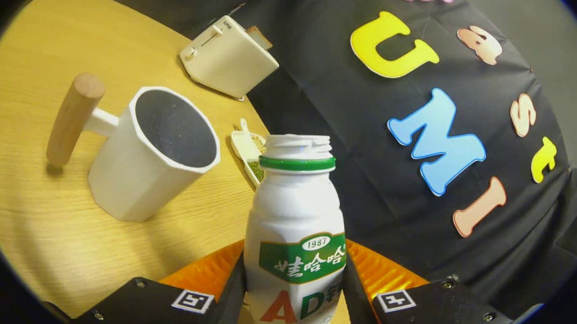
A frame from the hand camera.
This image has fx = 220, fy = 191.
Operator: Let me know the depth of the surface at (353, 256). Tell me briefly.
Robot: 11.5 cm or so.
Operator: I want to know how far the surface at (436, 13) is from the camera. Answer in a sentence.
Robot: The depth is 52.2 cm.
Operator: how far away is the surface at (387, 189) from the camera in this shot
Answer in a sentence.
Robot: It's 65.9 cm away.
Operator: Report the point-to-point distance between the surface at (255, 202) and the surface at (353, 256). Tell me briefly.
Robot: Straight line: 6.8 cm.
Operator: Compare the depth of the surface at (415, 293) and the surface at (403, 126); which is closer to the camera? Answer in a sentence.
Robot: The surface at (415, 293) is closer to the camera.
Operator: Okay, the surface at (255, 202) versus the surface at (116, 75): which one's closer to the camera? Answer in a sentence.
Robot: The surface at (255, 202) is closer.
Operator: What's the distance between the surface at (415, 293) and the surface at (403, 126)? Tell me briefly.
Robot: Close to 66.8 cm.
